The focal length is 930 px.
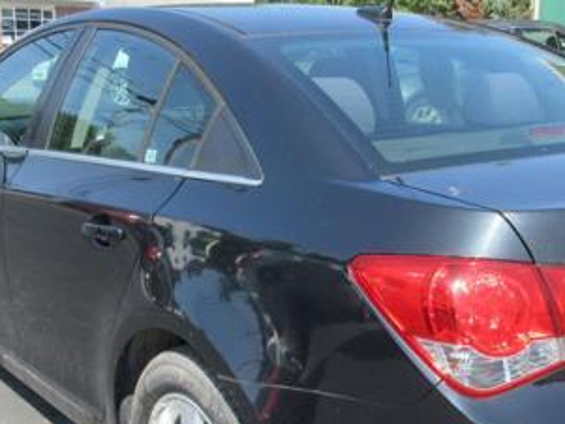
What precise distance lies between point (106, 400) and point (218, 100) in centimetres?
104

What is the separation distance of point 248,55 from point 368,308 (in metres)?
1.00

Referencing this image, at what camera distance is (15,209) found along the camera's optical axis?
340 centimetres

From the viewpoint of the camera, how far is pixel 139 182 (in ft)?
9.14

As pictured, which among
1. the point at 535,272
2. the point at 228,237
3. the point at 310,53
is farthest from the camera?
the point at 310,53

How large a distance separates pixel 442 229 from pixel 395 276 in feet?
0.47

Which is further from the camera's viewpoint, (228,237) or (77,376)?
(77,376)

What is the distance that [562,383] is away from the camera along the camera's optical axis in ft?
6.33

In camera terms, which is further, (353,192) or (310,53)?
(310,53)

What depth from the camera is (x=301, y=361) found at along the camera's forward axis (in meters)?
2.12

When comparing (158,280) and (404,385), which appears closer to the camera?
(404,385)

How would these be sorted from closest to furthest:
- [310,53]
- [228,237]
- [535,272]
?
[535,272] → [228,237] → [310,53]

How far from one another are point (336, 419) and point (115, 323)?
974 mm

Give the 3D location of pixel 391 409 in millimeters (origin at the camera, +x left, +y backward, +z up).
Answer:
(-233, -1967, -425)

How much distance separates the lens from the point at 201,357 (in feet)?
7.89

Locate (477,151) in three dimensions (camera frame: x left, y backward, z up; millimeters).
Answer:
(-524, -2484, 164)

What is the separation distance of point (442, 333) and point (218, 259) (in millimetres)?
679

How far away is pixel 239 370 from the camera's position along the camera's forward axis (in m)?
2.26

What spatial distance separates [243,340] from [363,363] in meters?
0.37

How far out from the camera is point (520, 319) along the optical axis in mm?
1911

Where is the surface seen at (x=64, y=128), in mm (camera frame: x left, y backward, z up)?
(754, -3339, 287)

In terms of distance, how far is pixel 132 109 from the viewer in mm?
3029

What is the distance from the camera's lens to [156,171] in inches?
109
